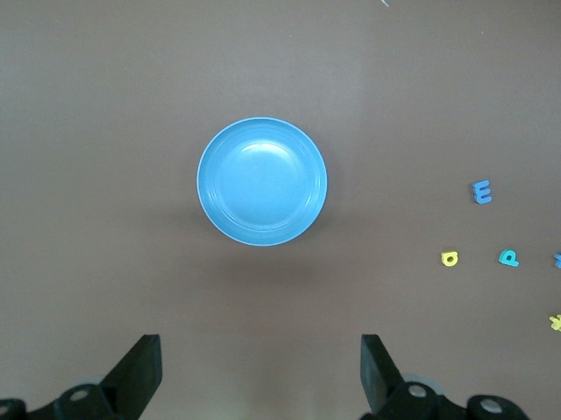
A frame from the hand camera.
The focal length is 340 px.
The point at column 492, row 244 lies at roughly five hundred seventy millimetres from the camera.
Looking through the camera, the point at column 60, row 361 is about five hundred ninety-seven millimetres away.
The photo places the point at column 323, row 334 at a depth of five hundred ninety-eight millimetres.
The point at column 35, row 156 sits five hundred twenty-four millimetres from the camera.
Looking through the camera, the point at column 58, row 293 is about five hundred seventy-one millimetres away.
The distance from the camera to the point at column 289, row 340 comes out to five hundred ninety-nine millimetres.
The point at column 120, row 28 and the point at column 60, row 361 sit about five hundred sixty-seven millimetres from each other.
